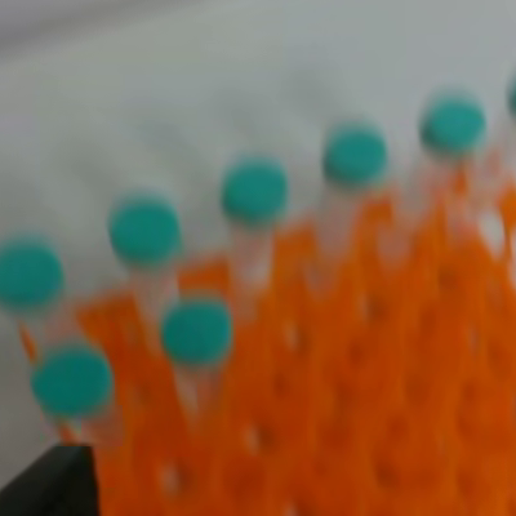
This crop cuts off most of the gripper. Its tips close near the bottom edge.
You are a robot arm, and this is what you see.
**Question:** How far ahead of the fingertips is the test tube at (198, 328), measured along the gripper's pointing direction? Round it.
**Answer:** Approx. 5 inches.

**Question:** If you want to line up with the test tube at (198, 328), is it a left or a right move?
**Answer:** Left.

